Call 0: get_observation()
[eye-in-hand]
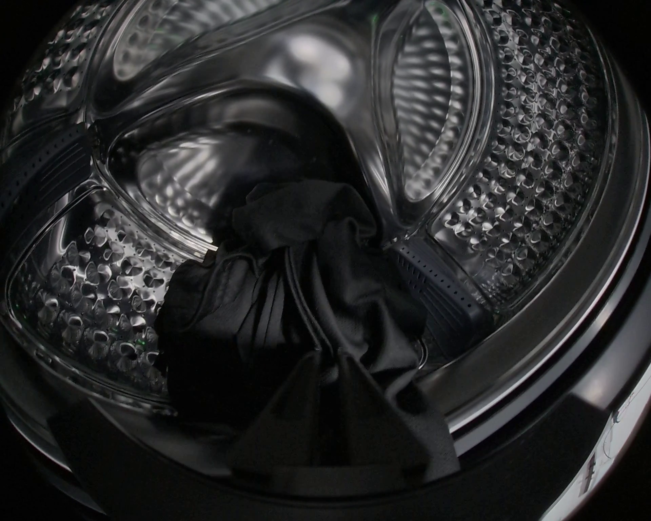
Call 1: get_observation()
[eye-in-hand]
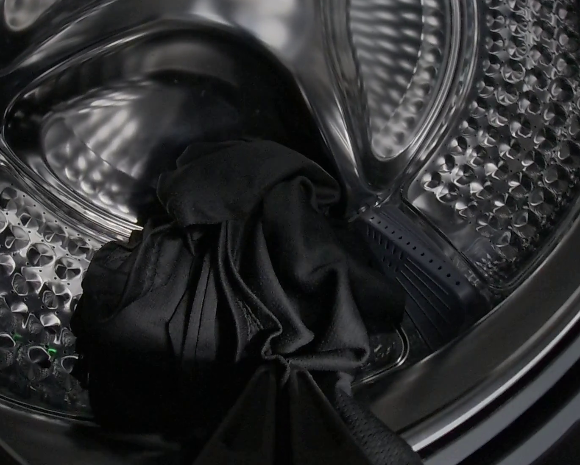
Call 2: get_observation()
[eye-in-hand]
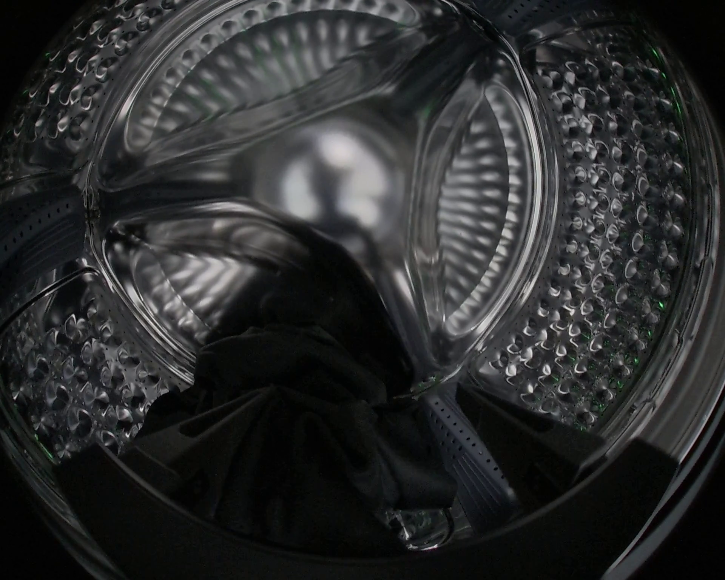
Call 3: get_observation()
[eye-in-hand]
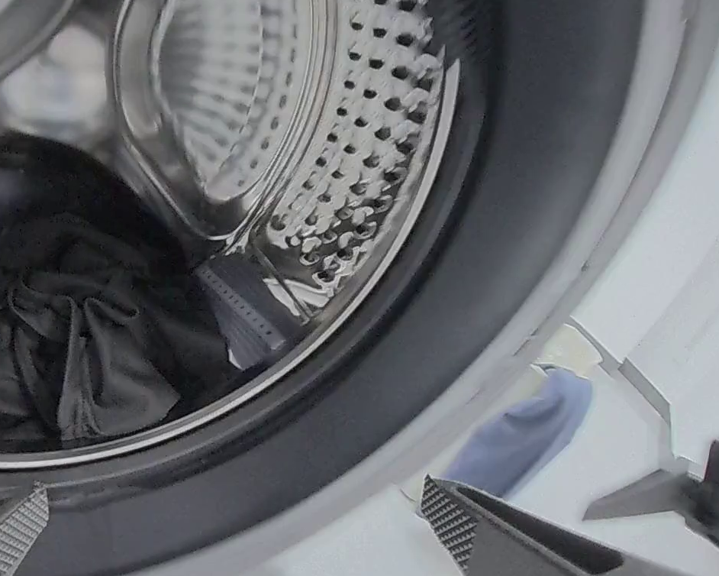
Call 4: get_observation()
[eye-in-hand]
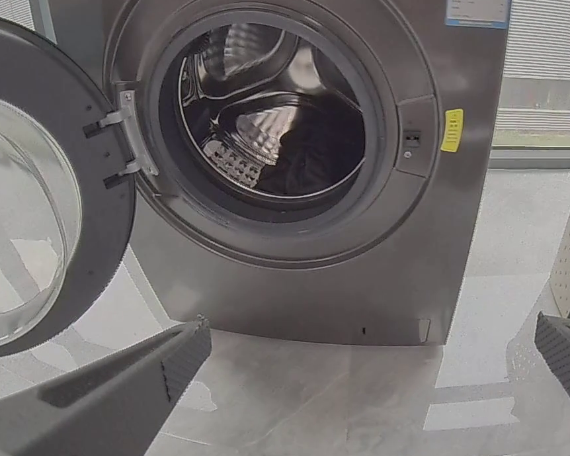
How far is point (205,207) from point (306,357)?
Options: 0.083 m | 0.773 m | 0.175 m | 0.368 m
0.368 m
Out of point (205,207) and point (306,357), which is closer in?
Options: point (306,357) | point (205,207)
point (205,207)
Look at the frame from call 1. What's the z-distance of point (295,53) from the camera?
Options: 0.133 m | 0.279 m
0.133 m
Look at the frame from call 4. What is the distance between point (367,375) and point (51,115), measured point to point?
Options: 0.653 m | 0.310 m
0.653 m
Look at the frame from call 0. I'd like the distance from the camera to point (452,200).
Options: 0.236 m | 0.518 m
0.236 m
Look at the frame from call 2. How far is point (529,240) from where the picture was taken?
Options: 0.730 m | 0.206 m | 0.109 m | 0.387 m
0.206 m
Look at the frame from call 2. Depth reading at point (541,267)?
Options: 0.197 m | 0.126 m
0.197 m
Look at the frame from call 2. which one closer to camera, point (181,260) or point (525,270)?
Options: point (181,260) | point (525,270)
point (181,260)
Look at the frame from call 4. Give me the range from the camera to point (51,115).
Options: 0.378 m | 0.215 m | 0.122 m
0.378 m
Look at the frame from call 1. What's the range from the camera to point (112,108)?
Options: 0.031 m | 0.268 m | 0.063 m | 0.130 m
0.130 m
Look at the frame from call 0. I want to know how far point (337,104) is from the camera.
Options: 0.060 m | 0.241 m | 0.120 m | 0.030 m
0.120 m
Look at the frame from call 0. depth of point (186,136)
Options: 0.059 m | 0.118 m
0.118 m
